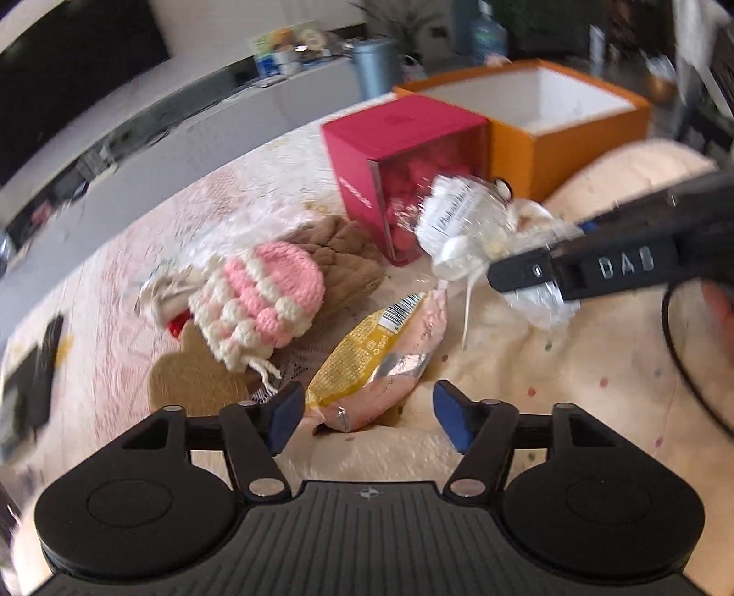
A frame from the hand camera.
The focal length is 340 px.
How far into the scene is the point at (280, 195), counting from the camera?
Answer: 0.449 m
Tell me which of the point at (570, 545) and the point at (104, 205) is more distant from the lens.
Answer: The point at (104, 205)
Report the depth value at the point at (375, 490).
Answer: 0.061 m
